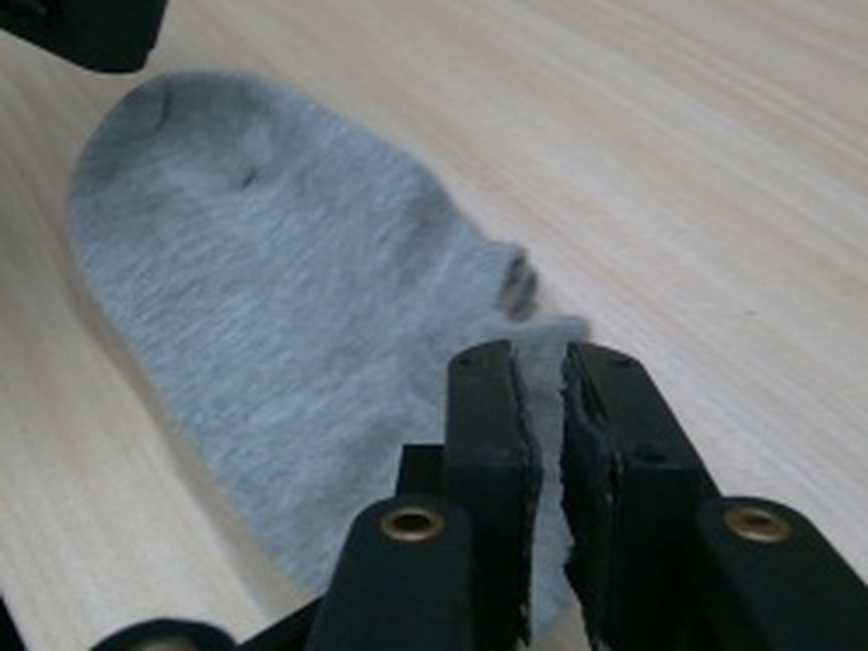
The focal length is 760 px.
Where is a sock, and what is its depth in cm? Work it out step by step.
Location: (306, 372)
Opposite edges: (210, 469), (481, 236)
Apparent size = √((481 − 210)² + (469 − 236)²) = 357 px
True size ≈ 8.0 cm
Depth = focal length × true size / apparent size = 760 × 8.0 / 357 = 17.0 cm
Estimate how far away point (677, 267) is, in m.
0.183
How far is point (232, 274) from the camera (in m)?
0.183
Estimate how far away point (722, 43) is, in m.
0.223
